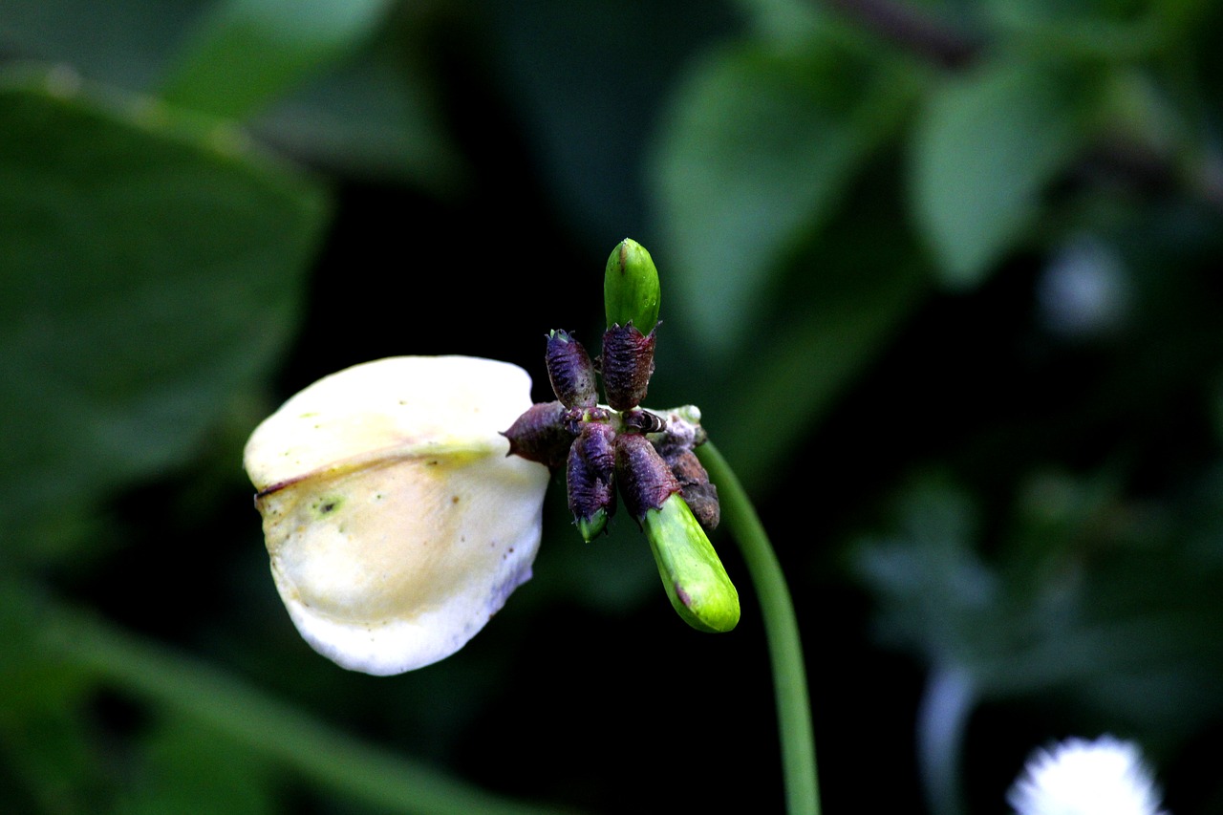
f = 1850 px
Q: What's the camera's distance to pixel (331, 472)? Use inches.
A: Around 5.4 inches
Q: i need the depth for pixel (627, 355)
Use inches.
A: Around 5.1 inches
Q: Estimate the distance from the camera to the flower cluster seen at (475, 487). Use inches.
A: Around 5.5 inches
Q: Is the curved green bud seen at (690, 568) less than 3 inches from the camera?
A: Nope
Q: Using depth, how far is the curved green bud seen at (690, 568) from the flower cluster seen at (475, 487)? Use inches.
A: Around 0.9 inches
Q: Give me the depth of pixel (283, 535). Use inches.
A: Around 5.4 inches
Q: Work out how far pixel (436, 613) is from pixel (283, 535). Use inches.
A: Around 0.5 inches
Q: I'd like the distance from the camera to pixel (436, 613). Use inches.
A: Around 5.4 inches
